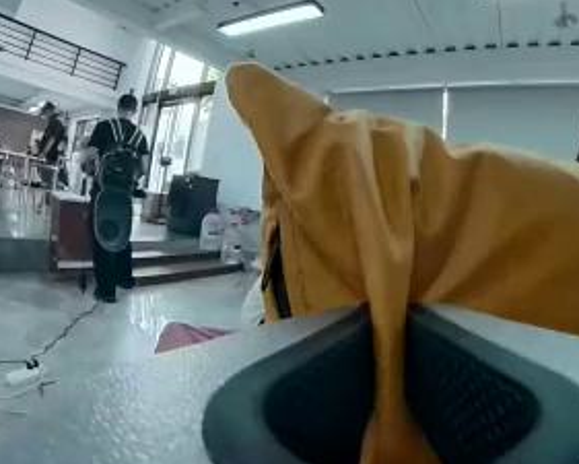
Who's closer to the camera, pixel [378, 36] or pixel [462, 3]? Pixel [462, 3].
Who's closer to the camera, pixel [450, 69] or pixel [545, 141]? Pixel [545, 141].
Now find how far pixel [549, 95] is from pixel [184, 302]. Approximately 4.40 m.
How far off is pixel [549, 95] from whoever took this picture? Approximately 2.38 m.
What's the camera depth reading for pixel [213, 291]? Approximately 3.49 m.
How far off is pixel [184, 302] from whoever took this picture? Approximately 3.12 m.
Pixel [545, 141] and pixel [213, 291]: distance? Approximately 3.97 m.
